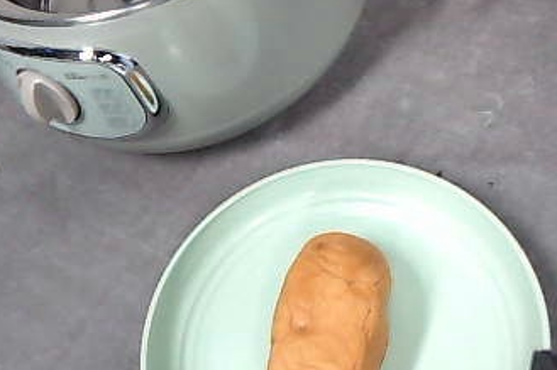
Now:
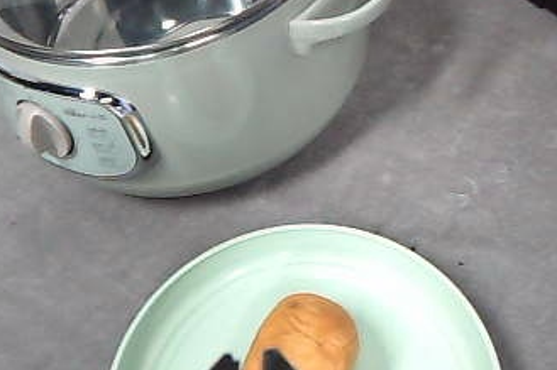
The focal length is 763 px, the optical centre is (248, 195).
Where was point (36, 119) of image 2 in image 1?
[38, 87]
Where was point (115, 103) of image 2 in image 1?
[116, 60]
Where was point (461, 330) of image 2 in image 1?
[496, 253]
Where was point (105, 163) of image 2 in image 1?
[115, 123]
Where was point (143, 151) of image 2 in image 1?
[151, 107]
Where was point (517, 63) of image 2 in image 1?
out of view
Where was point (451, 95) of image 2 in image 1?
[465, 7]
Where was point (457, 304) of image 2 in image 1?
[490, 227]
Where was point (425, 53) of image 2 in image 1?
out of view
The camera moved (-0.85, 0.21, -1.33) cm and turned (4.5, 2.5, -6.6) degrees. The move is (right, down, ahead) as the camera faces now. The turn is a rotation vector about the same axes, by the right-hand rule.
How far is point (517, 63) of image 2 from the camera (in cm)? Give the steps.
Same point in image 1: out of view, so can't triangulate
Depth ≈ 51.5 cm
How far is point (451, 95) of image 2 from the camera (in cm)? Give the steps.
Same point in image 1: (465, 7)
Lens distortion: small
Without the rotation = (465, 7) rotated by (-4.5, -2.5, 6.6) degrees = (443, 95)
Parallax in x = 443 - 451 = -8 px, too small to triangulate
Depth ≈ 50.8 cm
